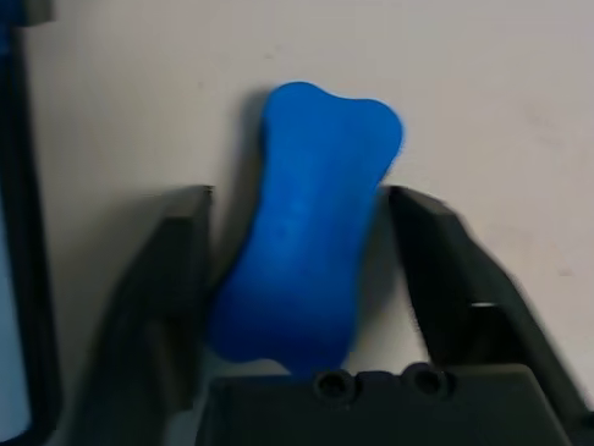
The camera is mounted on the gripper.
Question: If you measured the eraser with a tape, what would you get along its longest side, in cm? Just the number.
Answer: 7.1

